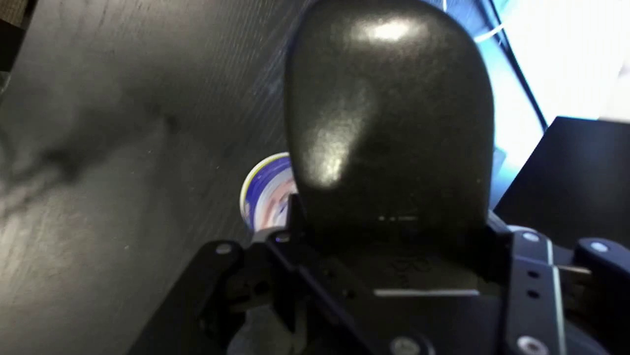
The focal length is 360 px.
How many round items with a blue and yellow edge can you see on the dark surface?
There is one.
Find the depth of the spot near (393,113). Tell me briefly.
11.5 centimetres.
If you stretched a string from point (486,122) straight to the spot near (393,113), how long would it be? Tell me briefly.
roughly 3.1 centimetres
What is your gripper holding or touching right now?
It appears to be holding a dark, shiny object with a rounded end.
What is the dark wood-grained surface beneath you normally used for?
Putting things on
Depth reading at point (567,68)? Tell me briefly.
Roughly 60.6 centimetres.
